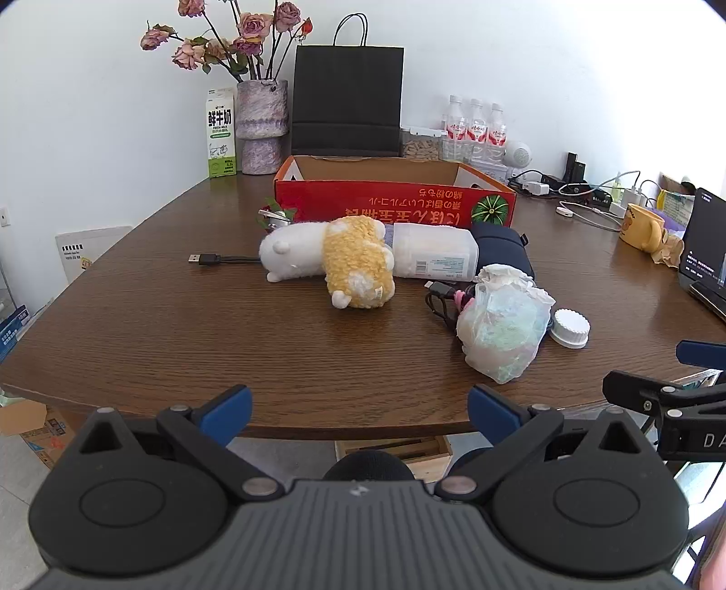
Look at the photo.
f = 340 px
**Question:** Does the width of the yellow-and-white plush toy exceed 0.03 metres? True or false?
**Answer:** true

**Question:** If the robot picked up the yellow-and-white plush toy and set it down at the black paper bag seen at (346, 95), would the object move farther from the camera or closer to the camera?
**Answer:** farther

**Question:** Looking at the picture, is the red cardboard box seen at (326, 189) down or up from the black paper bag seen at (346, 95)? Just say which.
**Answer:** down

**Question:** Can you tell whether the black paper bag seen at (346, 95) is farther from the camera or closer to it than the red cardboard box seen at (326, 189)?
**Answer:** farther

**Question:** relative to the yellow-and-white plush toy, is the black paper bag seen at (346, 95) down or up in the photo
**Answer:** up

